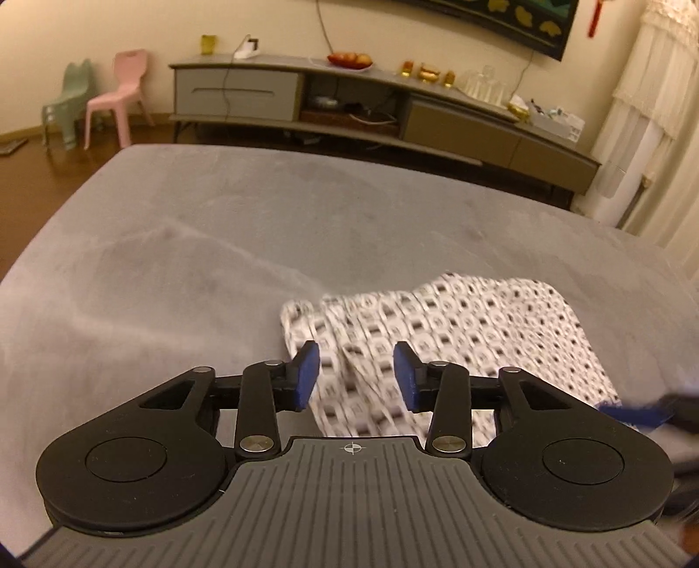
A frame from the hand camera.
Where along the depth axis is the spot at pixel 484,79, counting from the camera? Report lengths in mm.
around 1431 mm
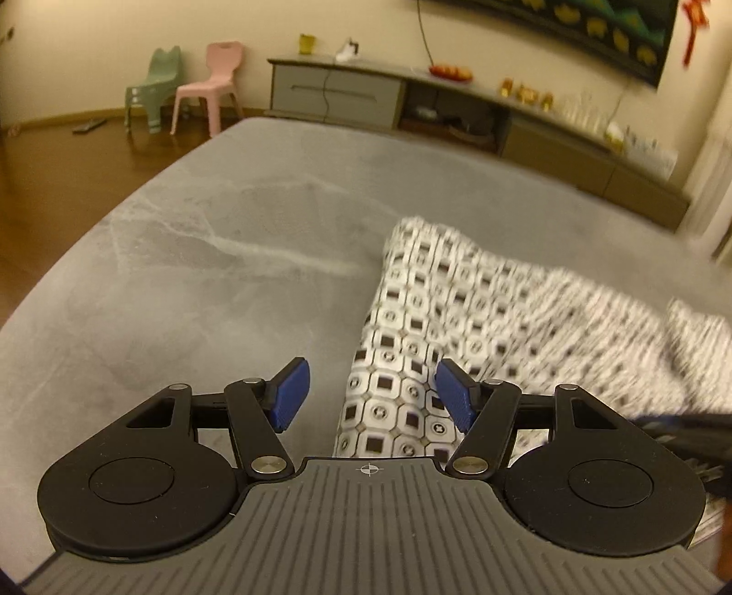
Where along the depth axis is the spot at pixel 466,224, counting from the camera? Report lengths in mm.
around 348 mm
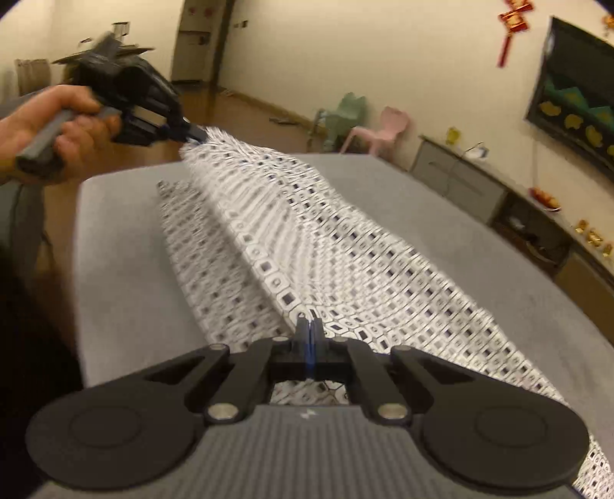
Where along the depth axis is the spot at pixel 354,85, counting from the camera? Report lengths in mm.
around 2254 mm
